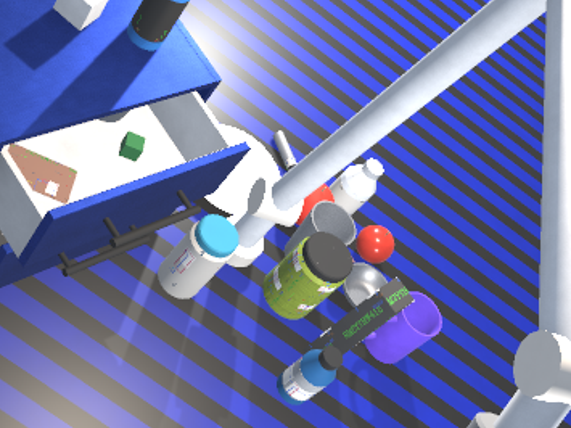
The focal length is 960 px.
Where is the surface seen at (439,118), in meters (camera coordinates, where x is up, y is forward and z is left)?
(0.183, 1.842, -0.295)

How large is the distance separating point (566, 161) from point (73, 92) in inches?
21.63

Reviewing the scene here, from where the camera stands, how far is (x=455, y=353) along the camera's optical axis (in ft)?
5.00

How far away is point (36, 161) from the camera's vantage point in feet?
3.73

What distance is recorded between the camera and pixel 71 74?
1081 mm

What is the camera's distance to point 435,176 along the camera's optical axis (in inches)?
68.45

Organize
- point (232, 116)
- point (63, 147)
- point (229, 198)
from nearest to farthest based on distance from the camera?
point (63, 147), point (229, 198), point (232, 116)

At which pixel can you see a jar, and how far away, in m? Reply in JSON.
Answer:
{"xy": [198, 256], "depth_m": 1.222}

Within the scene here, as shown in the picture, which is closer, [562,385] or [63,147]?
[562,385]

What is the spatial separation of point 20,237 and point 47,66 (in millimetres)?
195

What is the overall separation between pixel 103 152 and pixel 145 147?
0.06m

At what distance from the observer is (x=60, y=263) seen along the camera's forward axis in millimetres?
1217

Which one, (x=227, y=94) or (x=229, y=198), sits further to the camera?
(x=227, y=94)

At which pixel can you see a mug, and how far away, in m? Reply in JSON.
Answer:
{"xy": [401, 333], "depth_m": 1.378}

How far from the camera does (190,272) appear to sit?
1247 mm

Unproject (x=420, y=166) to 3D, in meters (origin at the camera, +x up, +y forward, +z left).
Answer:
(0.086, 1.732, -0.243)

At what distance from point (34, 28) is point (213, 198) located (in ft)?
1.36

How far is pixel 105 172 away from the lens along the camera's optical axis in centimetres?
118.1

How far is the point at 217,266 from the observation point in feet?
4.06
